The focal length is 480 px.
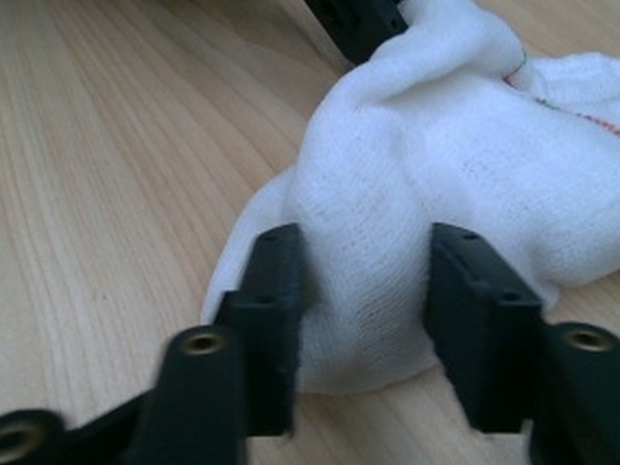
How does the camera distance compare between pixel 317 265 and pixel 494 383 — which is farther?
pixel 317 265

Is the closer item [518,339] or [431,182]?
[518,339]

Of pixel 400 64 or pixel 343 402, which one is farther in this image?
pixel 343 402

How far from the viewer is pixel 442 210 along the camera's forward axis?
0.321 ft

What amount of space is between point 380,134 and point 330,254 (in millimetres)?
27

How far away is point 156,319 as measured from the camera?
0.134 metres

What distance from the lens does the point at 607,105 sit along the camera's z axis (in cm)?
16.5

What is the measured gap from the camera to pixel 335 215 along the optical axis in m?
0.091

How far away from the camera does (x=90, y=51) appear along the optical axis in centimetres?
18.9

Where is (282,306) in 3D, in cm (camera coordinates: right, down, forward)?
(-0.4, 1.1, 6.9)

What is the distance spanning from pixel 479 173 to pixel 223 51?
12.8 cm

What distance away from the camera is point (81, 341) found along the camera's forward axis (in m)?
0.131

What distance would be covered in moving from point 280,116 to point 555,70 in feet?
0.361

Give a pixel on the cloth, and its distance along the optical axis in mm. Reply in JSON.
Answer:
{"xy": [520, 151], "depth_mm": 107}

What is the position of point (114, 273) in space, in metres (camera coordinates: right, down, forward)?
(-0.057, 0.012, 0.141)

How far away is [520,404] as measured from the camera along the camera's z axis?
0.230 ft

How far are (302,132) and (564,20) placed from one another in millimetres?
135

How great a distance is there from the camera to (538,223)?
0.330ft
